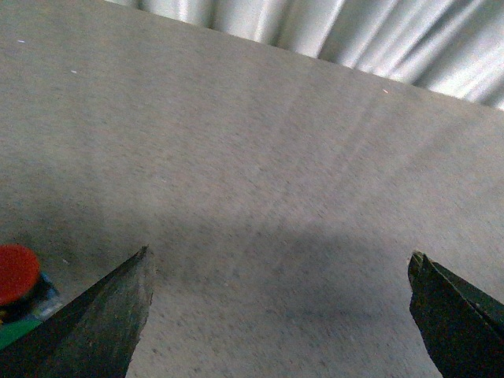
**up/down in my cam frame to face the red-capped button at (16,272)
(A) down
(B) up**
(A) down

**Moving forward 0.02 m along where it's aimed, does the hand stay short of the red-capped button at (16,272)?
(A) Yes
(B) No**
(A) Yes

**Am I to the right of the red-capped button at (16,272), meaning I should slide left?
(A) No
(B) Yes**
(B) Yes

